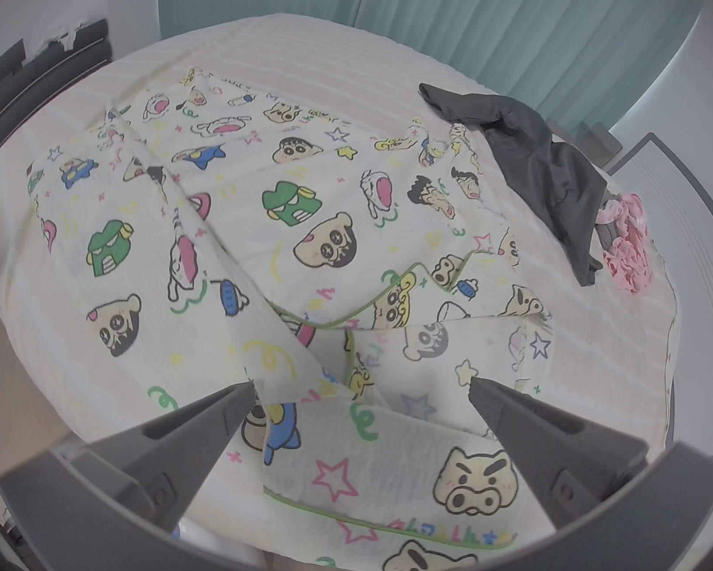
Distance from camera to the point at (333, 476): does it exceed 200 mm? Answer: nope
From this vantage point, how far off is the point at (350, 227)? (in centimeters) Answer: About 17.5 cm from the camera.
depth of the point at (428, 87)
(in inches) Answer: It's about 14.3 in away.
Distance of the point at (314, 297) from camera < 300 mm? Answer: yep
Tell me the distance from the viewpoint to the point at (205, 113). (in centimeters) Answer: Maybe 20.0 cm.
